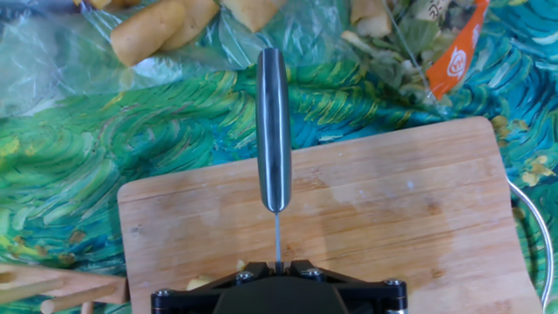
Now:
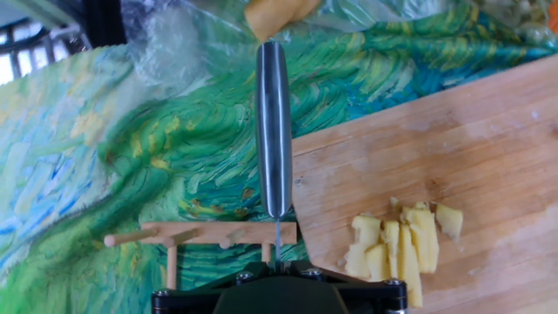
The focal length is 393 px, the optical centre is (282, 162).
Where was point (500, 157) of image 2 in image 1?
[367, 228]
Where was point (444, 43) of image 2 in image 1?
[321, 95]
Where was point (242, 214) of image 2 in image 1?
[69, 261]
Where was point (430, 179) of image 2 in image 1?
[285, 243]
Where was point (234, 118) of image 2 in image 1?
[81, 147]
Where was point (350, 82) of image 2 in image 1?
[218, 124]
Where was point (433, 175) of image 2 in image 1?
[289, 239]
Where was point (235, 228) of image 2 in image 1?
[51, 278]
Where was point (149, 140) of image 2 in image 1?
out of view
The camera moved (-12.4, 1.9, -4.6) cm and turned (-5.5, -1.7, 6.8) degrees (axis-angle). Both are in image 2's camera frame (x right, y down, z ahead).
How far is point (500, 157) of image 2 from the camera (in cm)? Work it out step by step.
In image 1: (367, 228)
Lens distortion: small
With the camera's turn undone = (367, 228) rotated by (5.5, 1.7, -6.8) degrees = (383, 179)
Shift in x = 383 − 500 = -117 px
Pixels from centre = 383 − 282 = 101 px
Depth = (focal length × move right − pixels from centre × move ahead) ÷ shift = (393 × (-12.4) − 101 × (-4.6)) ÷ (-117) = (-4873.2 − (-464.6)) ÷ (-117) = -4408.6 ÷ (-117) = 37.7 cm
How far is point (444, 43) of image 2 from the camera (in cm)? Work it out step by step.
In image 1: (321, 95)
Lens distortion: small
With the camera's turn undone = (321, 95) rotated by (5.5, 1.7, -6.8) degrees = (323, 50)
Shift in x = 323 − 444 = -121 px
Pixels from centre = 323 − 282 = 41 px
Depth = (focal length × move right − pixels from centre × move ahead) ÷ shift = (393 × (-12.4) − 41 × (-4.6)) ÷ (-121) = (-4873.2 − (-188.6)) ÷ (-121) = -4684.6 ÷ (-121) = 38.7 cm
